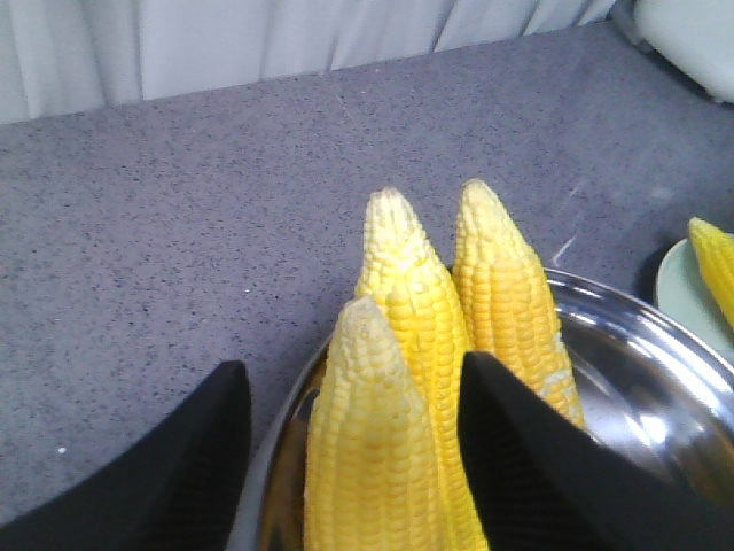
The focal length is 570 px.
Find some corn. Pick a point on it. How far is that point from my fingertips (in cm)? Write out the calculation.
Where the fingertips would meet: at (354, 394), depth ≈ 12.0 cm
Corn: at (371, 494), depth ≈ 17.8 cm
Forward = object depth - fingertip depth = 17.8 - 12.0 = 5.8 cm
Right of the fingertips ≈ 0.5 cm
Down from the fingertips ≈ 4.5 cm
Total distance = sqrt(forward^2 + right^2 + down^2) = sqrt(5.8^2 + 0.5^2 + 4.5^2) = 7.4 cm
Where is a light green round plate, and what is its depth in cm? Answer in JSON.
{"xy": [684, 297], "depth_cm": 47.2}
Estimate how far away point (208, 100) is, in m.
0.500
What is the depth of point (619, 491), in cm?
7.0
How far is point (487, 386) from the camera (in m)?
0.101
